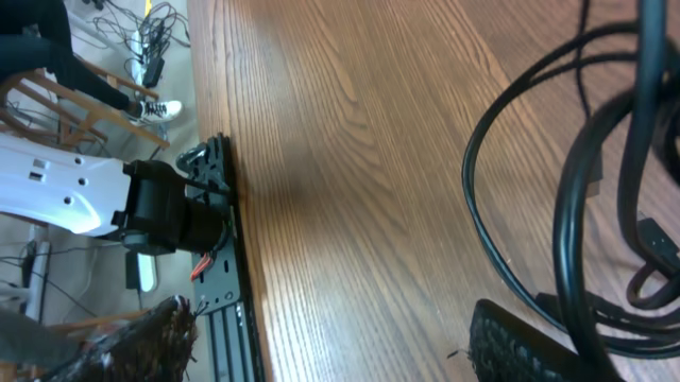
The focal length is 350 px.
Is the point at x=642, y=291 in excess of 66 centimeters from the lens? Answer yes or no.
no

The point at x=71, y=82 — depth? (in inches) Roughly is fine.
61 inches

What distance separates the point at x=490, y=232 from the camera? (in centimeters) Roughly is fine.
33 centimeters

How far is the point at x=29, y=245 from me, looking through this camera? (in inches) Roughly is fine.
92 inches

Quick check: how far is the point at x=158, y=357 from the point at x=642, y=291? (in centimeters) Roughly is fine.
34 centimeters

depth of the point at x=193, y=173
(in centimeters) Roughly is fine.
49 centimeters

